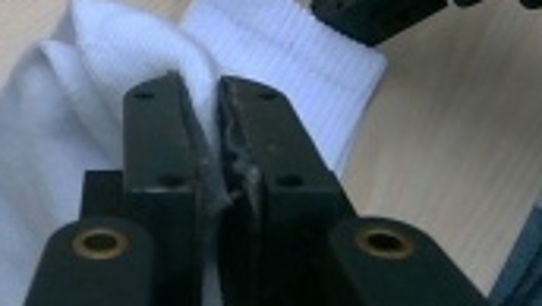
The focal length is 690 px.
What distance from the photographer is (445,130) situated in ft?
0.911

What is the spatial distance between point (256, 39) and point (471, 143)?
9.7 centimetres

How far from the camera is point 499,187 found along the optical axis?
10.88 inches

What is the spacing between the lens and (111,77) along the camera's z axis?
0.097 metres

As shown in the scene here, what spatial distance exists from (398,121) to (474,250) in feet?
0.170

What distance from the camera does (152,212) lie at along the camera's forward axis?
0.077 m

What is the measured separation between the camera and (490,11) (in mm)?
323

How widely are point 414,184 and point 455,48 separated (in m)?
0.074

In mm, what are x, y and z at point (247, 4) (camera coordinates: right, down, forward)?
(-8, -52, 240)

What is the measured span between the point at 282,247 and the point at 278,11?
0.176 metres

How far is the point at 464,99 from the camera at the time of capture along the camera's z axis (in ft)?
0.951

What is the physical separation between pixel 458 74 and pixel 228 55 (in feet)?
0.360

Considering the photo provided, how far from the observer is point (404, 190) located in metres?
0.256

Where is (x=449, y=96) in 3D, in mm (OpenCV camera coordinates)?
(69, -23, 286)

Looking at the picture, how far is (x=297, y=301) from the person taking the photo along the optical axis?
0.081 metres

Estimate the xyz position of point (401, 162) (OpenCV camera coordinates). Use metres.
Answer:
(0.046, 0.003, 0.261)

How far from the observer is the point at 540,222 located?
34.4cm
